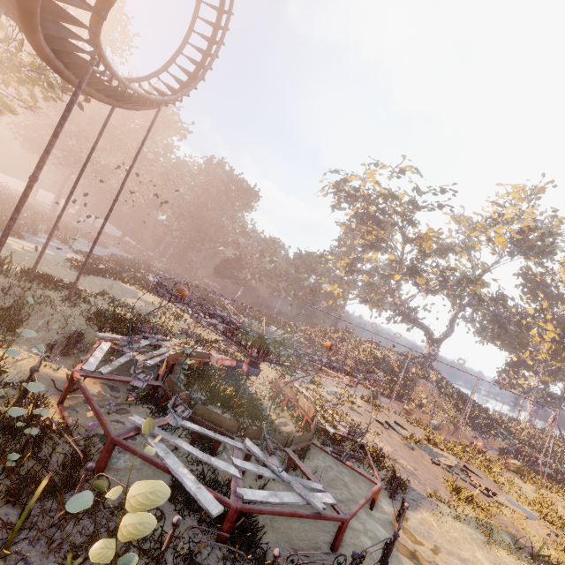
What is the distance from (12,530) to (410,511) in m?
11.8

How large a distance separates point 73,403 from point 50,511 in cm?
429

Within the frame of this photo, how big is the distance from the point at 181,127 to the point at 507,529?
82.1 metres

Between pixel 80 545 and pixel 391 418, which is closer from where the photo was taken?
pixel 80 545

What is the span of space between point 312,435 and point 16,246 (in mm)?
25367

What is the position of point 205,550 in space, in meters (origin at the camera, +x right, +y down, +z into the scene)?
(-1.56, 5.40, 5.70)

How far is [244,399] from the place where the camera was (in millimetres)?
13109

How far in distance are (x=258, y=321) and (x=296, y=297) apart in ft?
92.0

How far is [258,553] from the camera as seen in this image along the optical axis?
6039 millimetres

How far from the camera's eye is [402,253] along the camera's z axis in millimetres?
40594

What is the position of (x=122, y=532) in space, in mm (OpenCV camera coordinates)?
(-2181, 3407, 3846)

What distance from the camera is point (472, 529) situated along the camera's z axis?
1079 cm

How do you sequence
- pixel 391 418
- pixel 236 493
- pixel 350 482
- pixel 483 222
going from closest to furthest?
pixel 236 493 < pixel 350 482 < pixel 391 418 < pixel 483 222

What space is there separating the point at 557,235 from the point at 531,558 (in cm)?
4132

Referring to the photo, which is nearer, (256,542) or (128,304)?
(256,542)

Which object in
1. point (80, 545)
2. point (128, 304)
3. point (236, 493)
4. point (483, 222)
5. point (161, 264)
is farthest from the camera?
point (161, 264)

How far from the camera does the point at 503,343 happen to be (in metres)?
52.3

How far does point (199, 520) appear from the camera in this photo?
626cm

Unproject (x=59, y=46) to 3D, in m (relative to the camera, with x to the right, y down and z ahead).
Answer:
(-5.88, -6.23, 7.46)

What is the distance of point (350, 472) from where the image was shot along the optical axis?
11211 mm

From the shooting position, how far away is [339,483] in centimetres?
1027

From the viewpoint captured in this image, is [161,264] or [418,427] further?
[161,264]

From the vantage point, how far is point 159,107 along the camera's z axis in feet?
50.0
